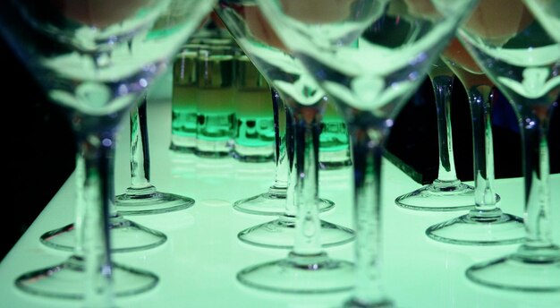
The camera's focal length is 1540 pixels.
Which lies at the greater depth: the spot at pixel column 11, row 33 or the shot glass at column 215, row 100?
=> The shot glass at column 215, row 100 is the farther one.
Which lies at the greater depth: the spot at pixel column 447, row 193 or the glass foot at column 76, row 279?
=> The spot at pixel column 447, row 193 is the farther one.
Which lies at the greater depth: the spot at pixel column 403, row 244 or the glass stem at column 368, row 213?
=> The spot at pixel column 403, row 244 is the farther one.
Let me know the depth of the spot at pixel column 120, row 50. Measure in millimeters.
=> Maybe 615 millimeters.
